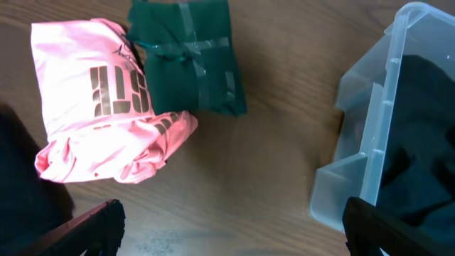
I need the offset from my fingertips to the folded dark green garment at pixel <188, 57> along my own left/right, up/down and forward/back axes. left 2.0 inches / up 0.9 inches / forward 9.1 inches
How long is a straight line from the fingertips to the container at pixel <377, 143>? approx. 6.7 inches
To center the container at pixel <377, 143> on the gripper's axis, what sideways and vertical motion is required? right 5.2 inches / down 1.1 inches
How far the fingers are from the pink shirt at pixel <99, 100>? approx. 9.4 inches
